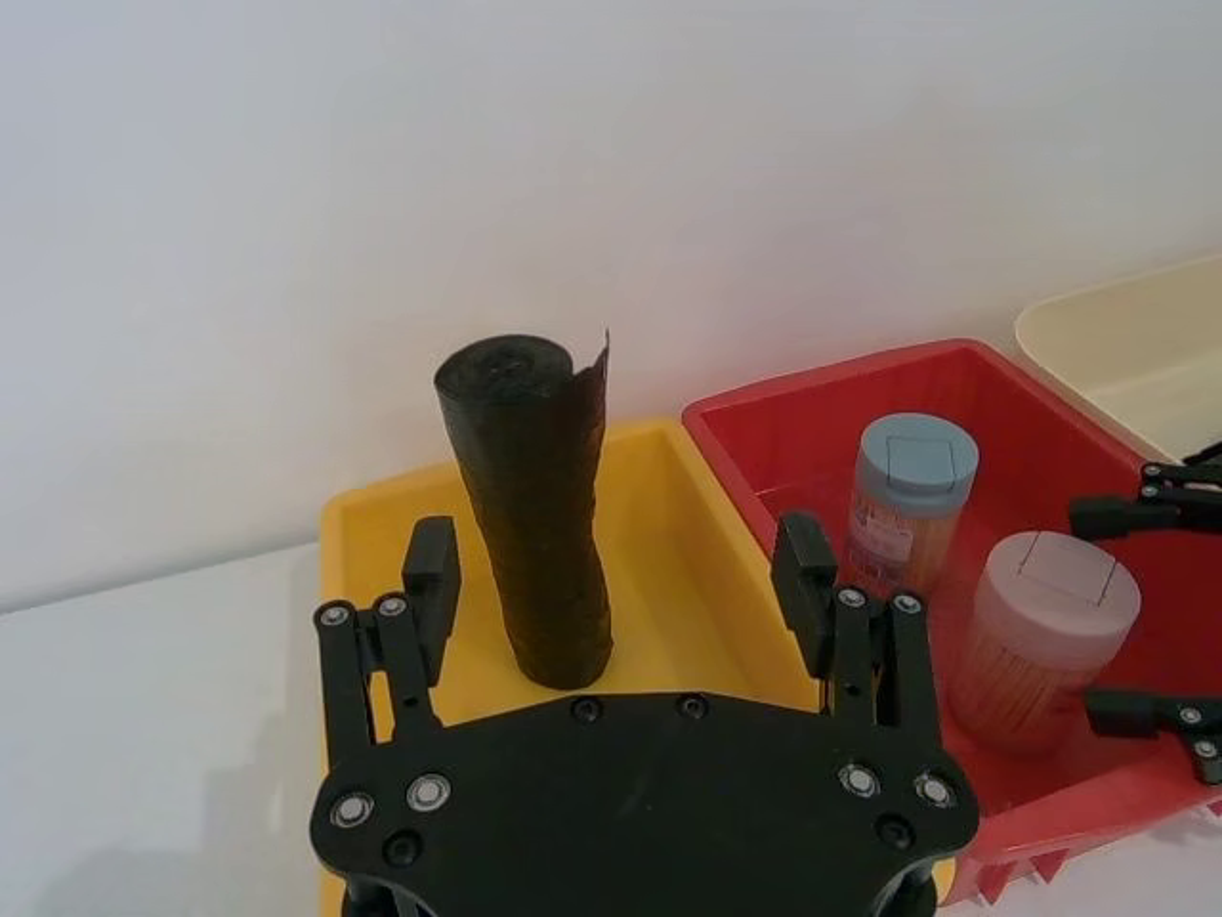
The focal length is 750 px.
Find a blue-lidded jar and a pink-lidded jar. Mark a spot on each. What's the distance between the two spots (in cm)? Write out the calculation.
Blue-lidded jar: at (919, 459), depth ≈ 34.1 cm
Pink-lidded jar: at (1058, 602), depth ≈ 27.6 cm
Offset in the image plane ≈ 5.9 cm
Depth offset = 34.1 - 27.6 = 6.5 cm
Straight-line distance = sqrt(offset in the image plane^2 + depth offset^2) = sqrt(5.9^2 + 6.5^2) = 8.8 cm
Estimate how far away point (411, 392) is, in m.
0.42
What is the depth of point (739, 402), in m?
0.42
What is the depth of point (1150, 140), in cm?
46.1
